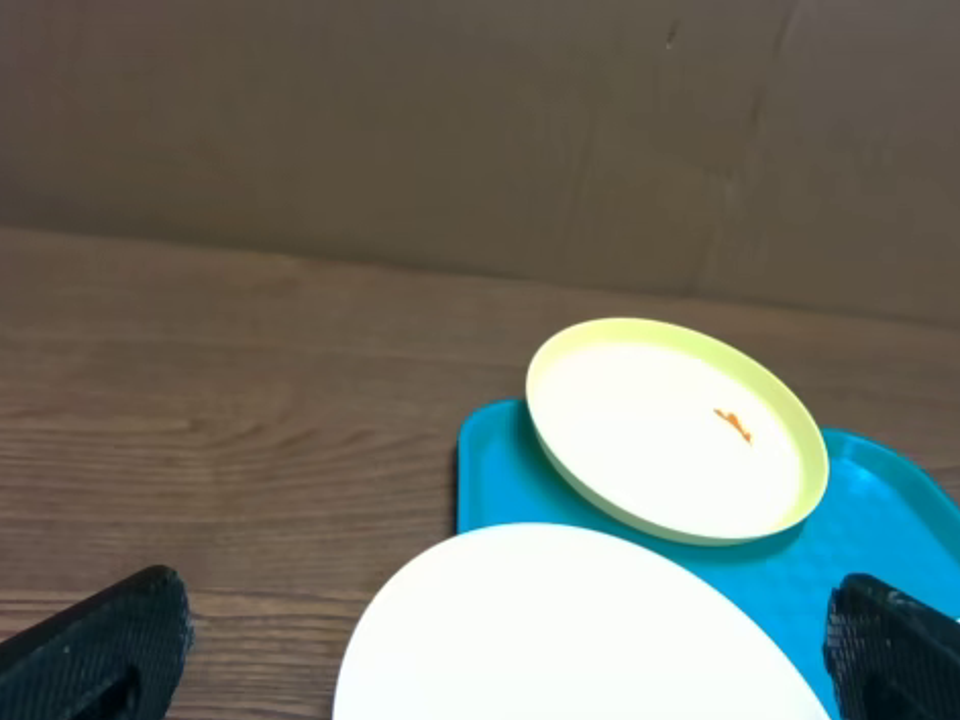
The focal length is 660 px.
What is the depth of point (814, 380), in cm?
55.2
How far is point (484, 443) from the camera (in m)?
0.390
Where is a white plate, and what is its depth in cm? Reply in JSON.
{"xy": [539, 631], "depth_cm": 27.1}
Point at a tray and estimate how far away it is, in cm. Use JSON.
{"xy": [887, 529], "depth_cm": 38.9}
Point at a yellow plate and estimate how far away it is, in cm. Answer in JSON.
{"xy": [679, 437], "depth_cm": 41.3}
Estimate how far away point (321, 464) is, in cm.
35.9
